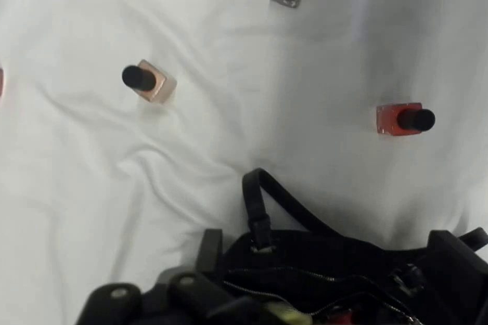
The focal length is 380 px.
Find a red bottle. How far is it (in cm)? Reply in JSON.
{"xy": [403, 118], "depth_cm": 32.2}
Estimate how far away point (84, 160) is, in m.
0.39
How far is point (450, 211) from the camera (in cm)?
38.8
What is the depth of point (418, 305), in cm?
33.3
